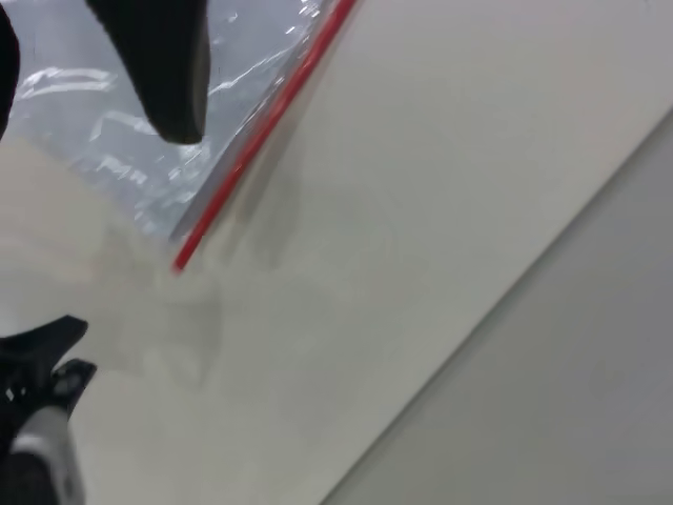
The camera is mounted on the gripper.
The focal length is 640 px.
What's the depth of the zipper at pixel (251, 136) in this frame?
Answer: 48.8 cm
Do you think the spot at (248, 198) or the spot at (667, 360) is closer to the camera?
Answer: the spot at (667, 360)
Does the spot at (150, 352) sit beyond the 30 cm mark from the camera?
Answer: yes
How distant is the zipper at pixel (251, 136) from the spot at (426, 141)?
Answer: 13.1 cm
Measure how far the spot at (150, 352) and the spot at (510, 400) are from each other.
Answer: 32.8 cm
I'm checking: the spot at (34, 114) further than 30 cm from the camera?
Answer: yes
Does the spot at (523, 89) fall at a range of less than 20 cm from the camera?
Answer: no
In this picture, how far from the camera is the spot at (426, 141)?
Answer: 46.9 cm
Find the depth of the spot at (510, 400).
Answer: 48.3 cm
